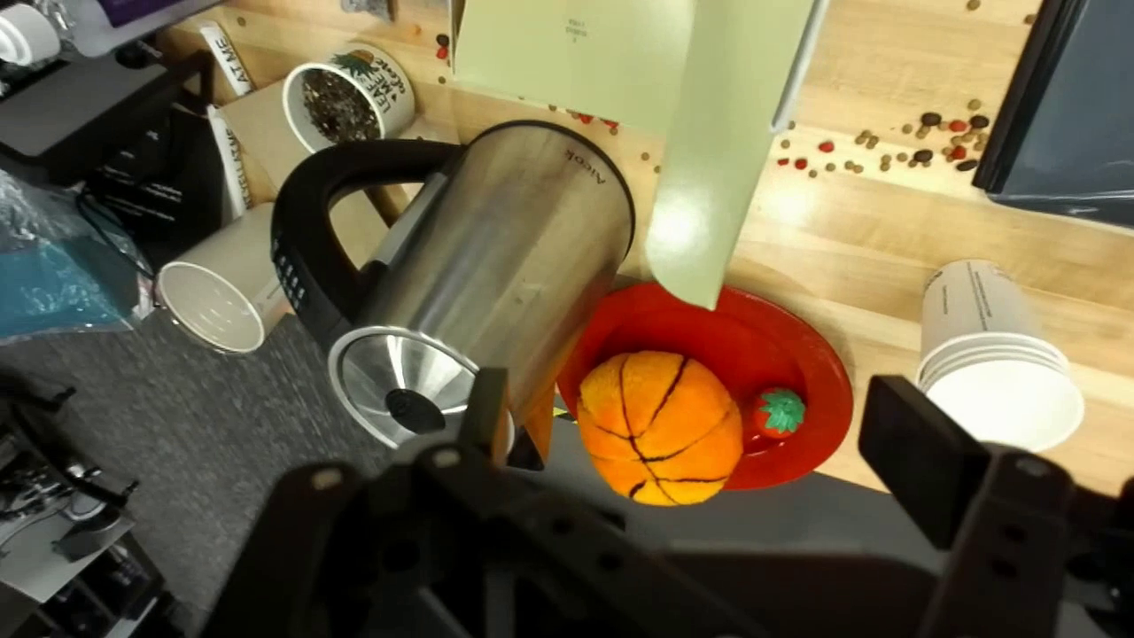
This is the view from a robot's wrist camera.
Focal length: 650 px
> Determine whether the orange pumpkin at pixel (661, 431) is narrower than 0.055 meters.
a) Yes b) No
b)
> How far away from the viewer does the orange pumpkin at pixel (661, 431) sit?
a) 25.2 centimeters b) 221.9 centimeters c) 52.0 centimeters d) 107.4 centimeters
c)
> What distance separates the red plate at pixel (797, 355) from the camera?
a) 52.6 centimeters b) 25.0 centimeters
a)
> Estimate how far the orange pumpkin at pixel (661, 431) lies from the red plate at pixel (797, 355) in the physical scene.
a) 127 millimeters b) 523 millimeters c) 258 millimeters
a)
